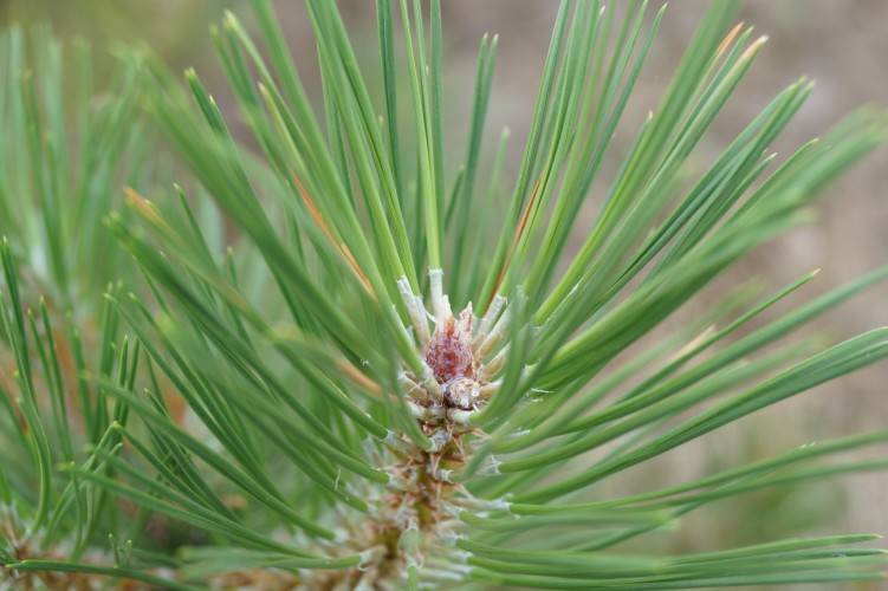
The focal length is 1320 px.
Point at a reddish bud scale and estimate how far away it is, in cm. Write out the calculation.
Position in the image: (452, 350)
Edges: (446, 383), (460, 313)
Span in pixels = √((460 - 446)² + (383 - 313)²) = 71 px
Real span ≈ 1.2 cm
Distance from the camera = focal length × real span / span in pixels = 1320 × 1.2 / 71 = 22.3 cm
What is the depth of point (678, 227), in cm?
21.7
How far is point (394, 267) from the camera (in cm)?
22.1
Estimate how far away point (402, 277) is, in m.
0.222
